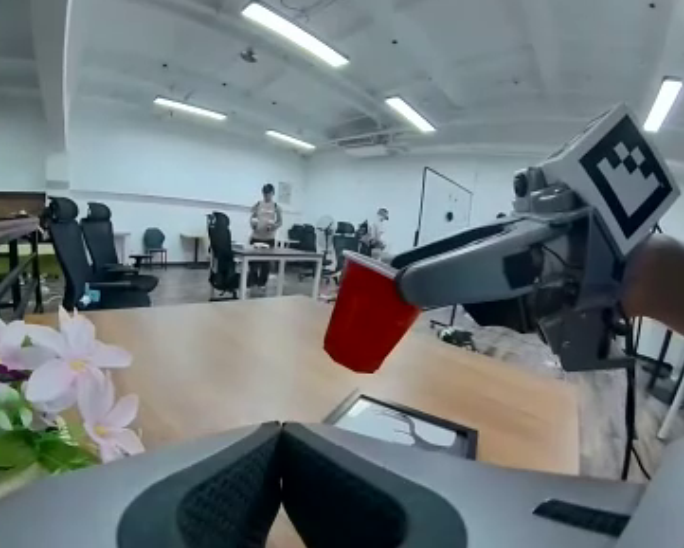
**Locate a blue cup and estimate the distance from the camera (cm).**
blue cup not found

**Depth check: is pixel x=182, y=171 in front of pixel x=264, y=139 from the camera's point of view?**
yes

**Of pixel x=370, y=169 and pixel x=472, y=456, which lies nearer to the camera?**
pixel x=472, y=456

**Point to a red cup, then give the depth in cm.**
x=372, y=313, 19.4cm

